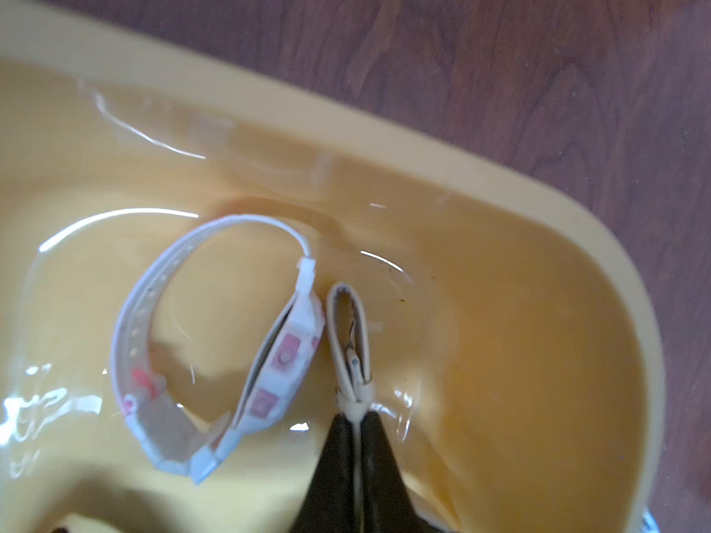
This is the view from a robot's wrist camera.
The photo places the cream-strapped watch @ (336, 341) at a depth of 102 mm.
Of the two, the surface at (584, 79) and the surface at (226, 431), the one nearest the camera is the surface at (226, 431).
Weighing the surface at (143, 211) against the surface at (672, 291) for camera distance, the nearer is the surface at (143, 211).
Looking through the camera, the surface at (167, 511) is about 100 mm away.
